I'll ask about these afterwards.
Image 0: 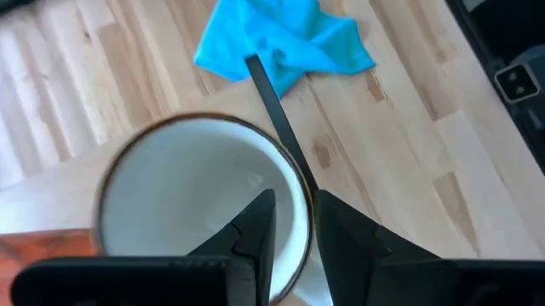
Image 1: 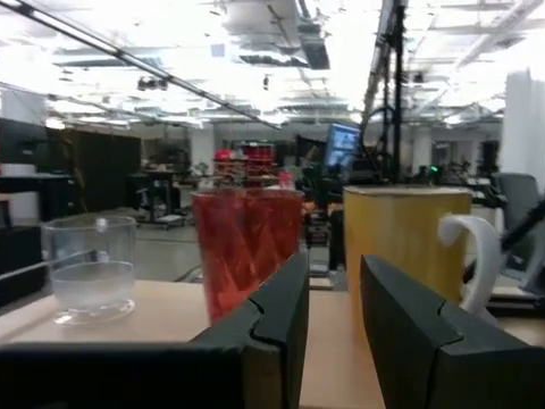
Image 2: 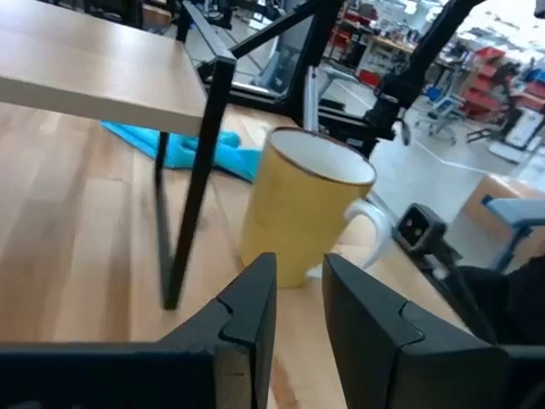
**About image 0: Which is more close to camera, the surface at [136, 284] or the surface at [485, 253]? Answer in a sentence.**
For the surface at [136, 284] versus the surface at [485, 253], closer to the camera is the surface at [136, 284].

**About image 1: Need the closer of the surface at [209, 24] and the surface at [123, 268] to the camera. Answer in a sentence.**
For the surface at [209, 24] versus the surface at [123, 268], closer to the camera is the surface at [123, 268].

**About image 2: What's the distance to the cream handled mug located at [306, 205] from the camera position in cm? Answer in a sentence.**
The cream handled mug located at [306, 205] is at a depth of 27.7 centimeters.

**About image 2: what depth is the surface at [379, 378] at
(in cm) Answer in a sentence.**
The distance between the camera and the surface at [379, 378] comes out to 6.4 centimeters.

